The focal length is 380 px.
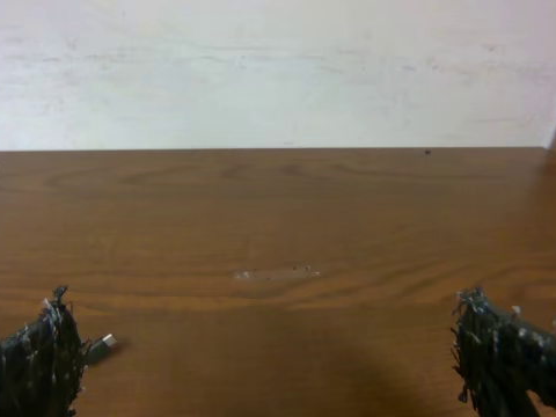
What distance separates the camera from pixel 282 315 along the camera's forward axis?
0.316 metres

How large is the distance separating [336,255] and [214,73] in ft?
1.073

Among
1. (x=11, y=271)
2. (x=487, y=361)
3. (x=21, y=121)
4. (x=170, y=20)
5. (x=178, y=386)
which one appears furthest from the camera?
(x=21, y=121)

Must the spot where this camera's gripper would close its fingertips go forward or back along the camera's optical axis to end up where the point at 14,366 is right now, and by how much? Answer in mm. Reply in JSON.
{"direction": "back", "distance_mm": 23}

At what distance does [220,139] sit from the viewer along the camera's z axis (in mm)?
595

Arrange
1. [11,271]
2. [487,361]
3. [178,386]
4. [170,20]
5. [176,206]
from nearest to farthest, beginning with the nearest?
[487,361], [178,386], [11,271], [176,206], [170,20]

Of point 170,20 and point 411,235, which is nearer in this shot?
point 411,235

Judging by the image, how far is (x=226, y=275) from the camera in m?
0.358

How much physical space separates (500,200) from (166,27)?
49.8 cm

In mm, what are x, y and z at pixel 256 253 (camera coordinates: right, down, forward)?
(-22, 46, 386)

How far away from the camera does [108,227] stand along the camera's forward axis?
0.417 metres

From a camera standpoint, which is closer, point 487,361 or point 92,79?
point 487,361

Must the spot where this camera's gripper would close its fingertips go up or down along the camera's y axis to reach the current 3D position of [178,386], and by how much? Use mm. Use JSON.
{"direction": "down", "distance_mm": 90}

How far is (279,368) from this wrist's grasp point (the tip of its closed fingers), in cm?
19.7

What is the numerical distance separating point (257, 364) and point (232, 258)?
0.123 meters

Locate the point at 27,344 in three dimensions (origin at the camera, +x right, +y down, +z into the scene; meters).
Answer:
(-0.053, 0.029, 0.077)

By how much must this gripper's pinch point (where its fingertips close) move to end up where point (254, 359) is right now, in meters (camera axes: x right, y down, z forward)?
(-0.014, 0.078, 0.185)

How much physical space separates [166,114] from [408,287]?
1.383ft

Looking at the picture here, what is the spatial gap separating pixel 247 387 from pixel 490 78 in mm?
578

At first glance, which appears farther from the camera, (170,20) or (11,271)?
(170,20)

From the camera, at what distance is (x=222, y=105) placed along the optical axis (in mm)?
568

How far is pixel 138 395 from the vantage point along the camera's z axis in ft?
0.829

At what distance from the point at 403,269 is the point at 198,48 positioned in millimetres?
399

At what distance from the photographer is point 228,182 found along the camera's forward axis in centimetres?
51.1

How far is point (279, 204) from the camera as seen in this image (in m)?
0.467

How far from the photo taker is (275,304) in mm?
328

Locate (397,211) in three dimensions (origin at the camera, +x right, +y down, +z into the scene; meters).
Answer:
(0.144, 0.003, 0.461)
